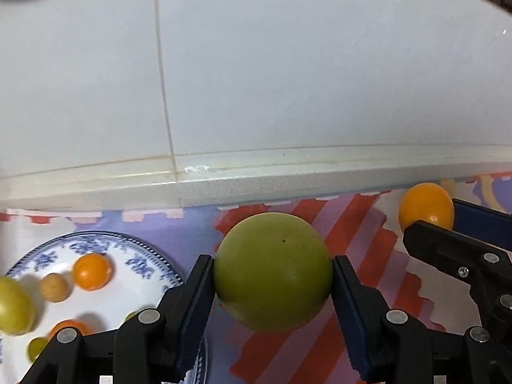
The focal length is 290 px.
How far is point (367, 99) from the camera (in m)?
0.252
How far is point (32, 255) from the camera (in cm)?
20.7
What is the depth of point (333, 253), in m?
0.261
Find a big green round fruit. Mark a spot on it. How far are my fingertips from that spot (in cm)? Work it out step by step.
Where the fingertips would meet: pixel (271, 263), depth ≈ 13.1 cm
Big green round fruit: pixel (271, 268), depth ≈ 9.3 cm
Forward = object depth - fingertip depth = 9.3 - 13.1 = -3.8 cm
Right of the fingertips ≈ 0.0 cm
Down from the fingertips ≈ -0.8 cm
Straight-line distance = sqrt(forward^2 + right^2 + down^2) = sqrt((-3.8)^2 + 0.0^2 + (-0.8)^2) = 3.9 cm
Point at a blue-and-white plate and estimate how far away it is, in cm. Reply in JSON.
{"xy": [142, 275], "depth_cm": 21.8}
